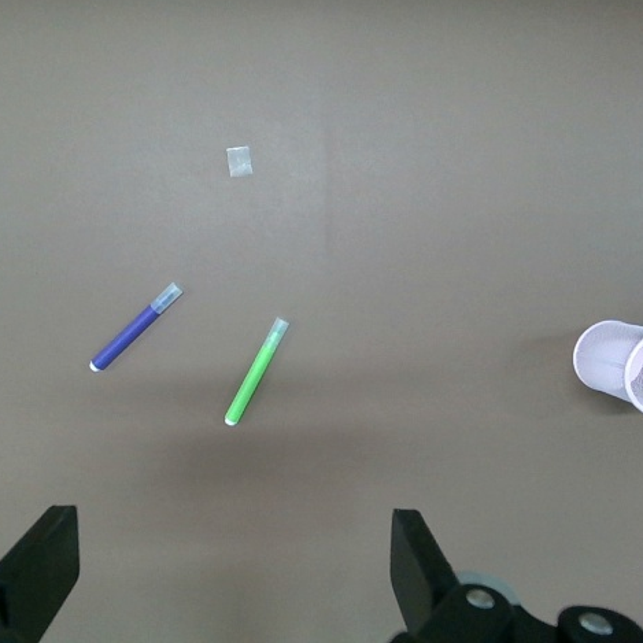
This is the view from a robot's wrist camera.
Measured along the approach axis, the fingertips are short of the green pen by 41.7 centimetres.
